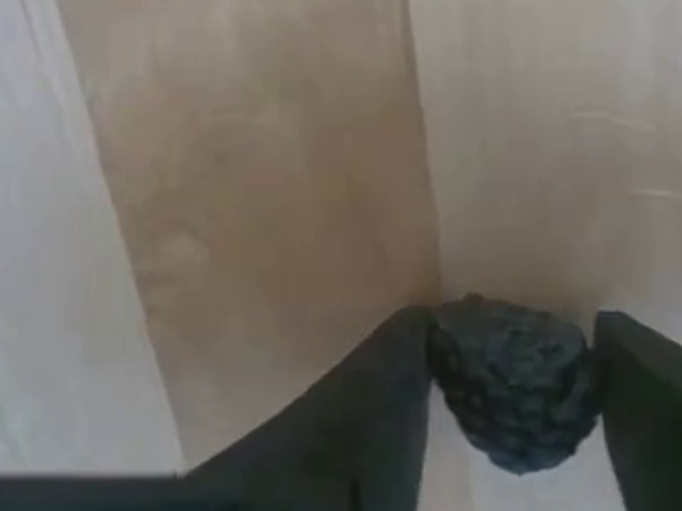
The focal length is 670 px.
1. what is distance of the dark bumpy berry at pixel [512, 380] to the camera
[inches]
3.7 in.
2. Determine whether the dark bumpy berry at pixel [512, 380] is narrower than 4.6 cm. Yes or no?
yes
